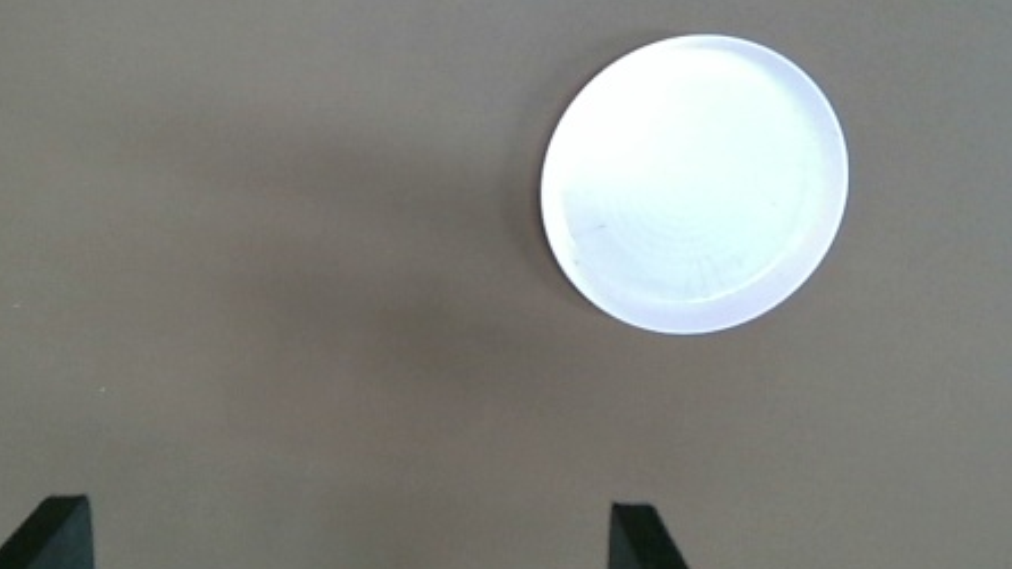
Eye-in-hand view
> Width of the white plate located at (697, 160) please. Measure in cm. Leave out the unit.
18.5
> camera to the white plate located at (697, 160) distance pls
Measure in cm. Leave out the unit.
54.4
